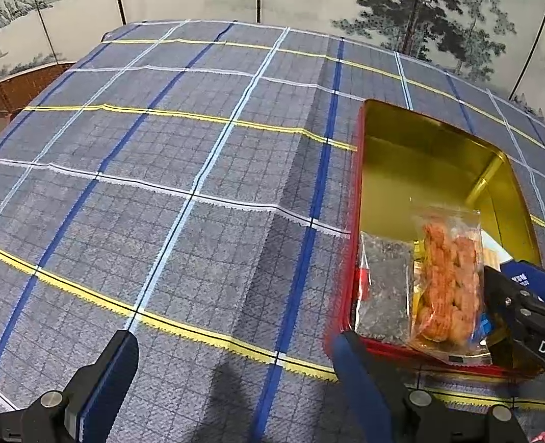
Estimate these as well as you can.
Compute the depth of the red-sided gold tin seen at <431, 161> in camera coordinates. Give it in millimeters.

Close to 312 mm.

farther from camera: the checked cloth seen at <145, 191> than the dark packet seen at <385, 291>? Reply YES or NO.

YES

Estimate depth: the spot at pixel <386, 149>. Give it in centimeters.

About 31.5 cm.

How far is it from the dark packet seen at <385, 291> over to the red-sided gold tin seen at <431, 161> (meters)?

I'd say 0.216 m.

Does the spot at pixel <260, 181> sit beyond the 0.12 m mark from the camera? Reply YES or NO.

YES

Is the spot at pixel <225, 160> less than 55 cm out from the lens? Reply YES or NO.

YES

